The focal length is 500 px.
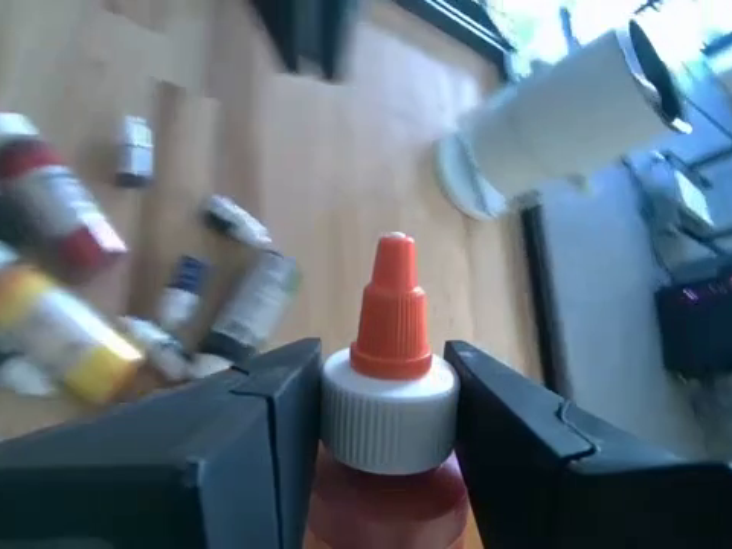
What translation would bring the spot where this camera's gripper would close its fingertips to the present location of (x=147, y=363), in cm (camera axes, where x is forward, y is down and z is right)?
(16.7, 3.2, -13.1)

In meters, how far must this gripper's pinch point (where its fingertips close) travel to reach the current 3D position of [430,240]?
0.37

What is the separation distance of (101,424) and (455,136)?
0.52m

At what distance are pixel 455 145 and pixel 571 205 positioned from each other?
2.28 metres

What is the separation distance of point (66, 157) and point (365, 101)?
27.4cm

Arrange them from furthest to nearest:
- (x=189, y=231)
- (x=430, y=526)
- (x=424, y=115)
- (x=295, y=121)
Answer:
(x=424, y=115)
(x=295, y=121)
(x=189, y=231)
(x=430, y=526)

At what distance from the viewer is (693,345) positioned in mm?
2737

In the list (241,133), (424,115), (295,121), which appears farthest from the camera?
(424,115)

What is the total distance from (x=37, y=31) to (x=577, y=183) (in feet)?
1.43

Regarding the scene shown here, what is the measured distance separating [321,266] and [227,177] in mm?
96

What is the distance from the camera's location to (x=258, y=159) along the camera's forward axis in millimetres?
377

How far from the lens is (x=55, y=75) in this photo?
298 mm

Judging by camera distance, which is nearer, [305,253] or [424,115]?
[305,253]

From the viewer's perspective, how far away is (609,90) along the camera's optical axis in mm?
382

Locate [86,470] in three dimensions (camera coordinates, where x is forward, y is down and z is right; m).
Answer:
(0.035, 0.015, -0.021)

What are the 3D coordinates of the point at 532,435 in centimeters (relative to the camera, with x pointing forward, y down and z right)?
(6.6, 2.1, 2.2)

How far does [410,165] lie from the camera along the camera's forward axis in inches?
19.22

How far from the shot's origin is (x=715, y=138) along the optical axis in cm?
375.6

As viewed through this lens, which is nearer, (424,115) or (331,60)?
(331,60)

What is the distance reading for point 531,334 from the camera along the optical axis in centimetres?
53.2

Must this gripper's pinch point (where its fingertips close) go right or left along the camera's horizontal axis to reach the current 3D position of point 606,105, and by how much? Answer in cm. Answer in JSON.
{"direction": "right", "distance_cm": 17.9}

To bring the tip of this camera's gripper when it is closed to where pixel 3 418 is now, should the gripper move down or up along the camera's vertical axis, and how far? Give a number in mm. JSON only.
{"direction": "down", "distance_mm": 53}

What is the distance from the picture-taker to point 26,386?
22.8 centimetres

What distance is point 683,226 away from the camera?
309.4 cm

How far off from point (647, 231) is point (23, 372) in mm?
3408

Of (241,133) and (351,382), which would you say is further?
(241,133)

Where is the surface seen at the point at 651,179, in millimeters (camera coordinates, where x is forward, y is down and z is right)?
(3173, -598, 1787)
